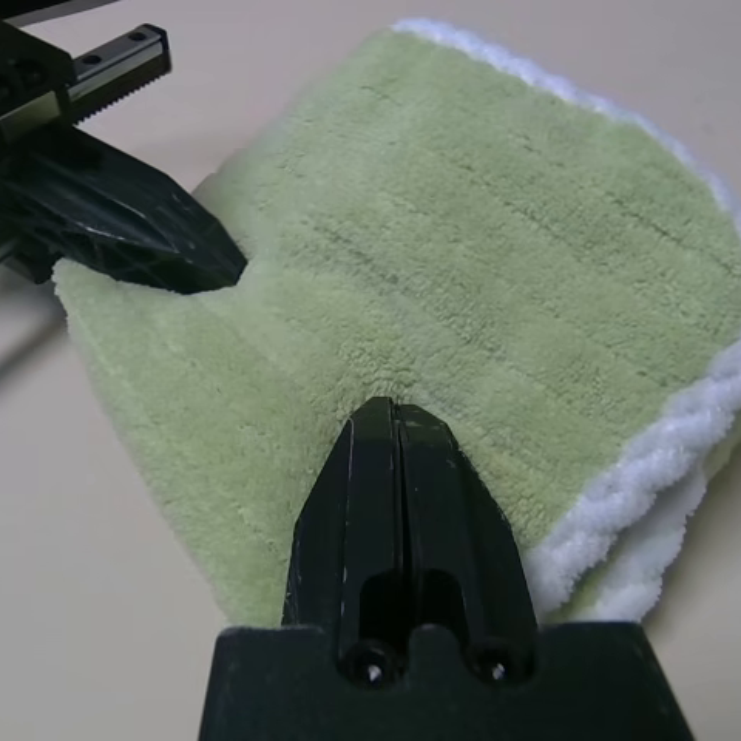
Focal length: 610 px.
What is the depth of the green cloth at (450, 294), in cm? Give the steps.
Real size ~ 12.5 cm
Edges: (162, 505), (659, 143)
Size in pixels = sqrt((659 - 162)**2 + (505 - 143)**2) = 615 px
Distance from the camera = focal length * real size / size in pixels = 610 * 12.5 / 615 = 12.4 cm
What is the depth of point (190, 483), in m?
0.120
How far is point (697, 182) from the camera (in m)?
0.120
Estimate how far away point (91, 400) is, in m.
0.171
